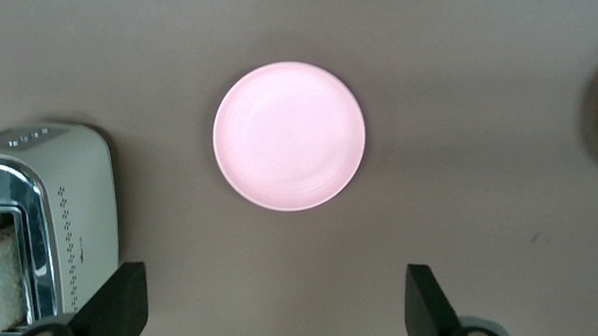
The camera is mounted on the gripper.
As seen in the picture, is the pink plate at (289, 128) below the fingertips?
No.
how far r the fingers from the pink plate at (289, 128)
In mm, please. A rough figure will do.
Right now, the pink plate is 448 mm from the gripper tips.
